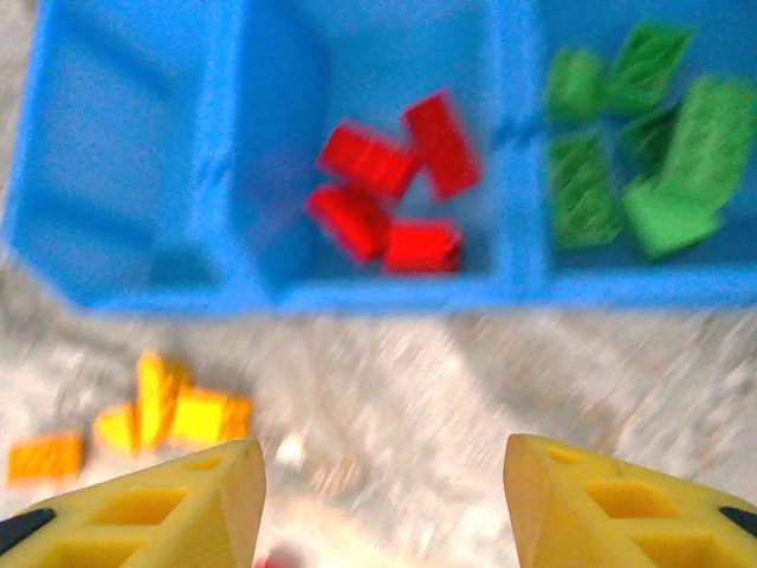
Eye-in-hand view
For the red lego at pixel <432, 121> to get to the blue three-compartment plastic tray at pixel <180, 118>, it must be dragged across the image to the left.
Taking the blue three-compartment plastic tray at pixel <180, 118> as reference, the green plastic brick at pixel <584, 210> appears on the right side in the photo.
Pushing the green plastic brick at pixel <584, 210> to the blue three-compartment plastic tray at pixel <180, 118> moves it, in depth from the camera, farther
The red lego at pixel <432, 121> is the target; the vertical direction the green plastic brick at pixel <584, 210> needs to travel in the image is up.
